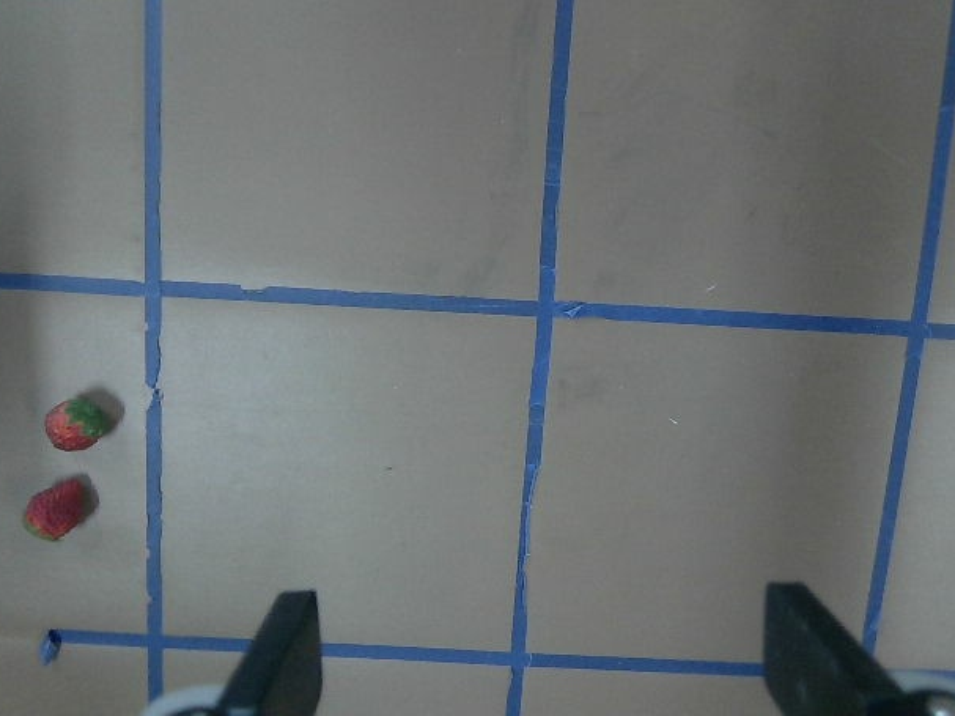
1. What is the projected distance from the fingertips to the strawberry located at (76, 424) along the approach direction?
The fingertips would come level with the strawberry located at (76, 424) after a forward move of 274 millimeters.
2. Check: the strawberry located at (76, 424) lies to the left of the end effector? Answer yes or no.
Yes
